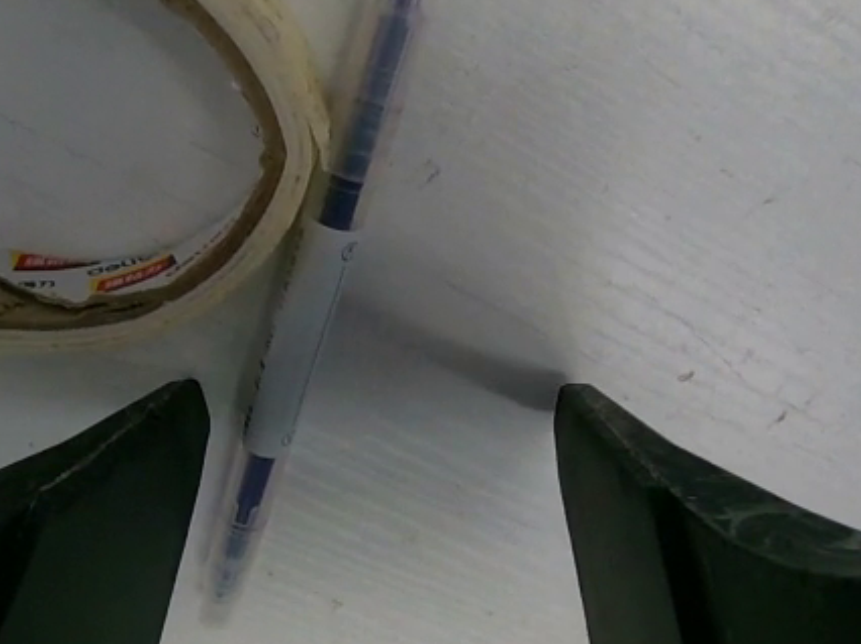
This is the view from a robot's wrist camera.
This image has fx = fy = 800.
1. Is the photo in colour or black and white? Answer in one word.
Colour
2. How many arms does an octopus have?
An octopus has eight arms.
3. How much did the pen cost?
I can't tell the pen's price from the photo.
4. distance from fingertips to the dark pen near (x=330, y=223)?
Measured from the fingertips, the dark pen near (x=330, y=223) is 0.039 metres away.
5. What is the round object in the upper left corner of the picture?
It is a roll of tape.
